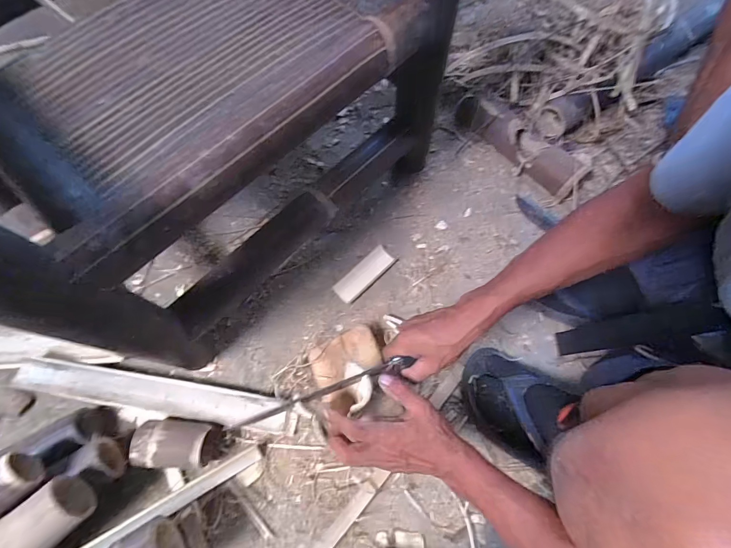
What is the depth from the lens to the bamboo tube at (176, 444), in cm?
55.3
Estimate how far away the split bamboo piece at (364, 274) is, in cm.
68.9
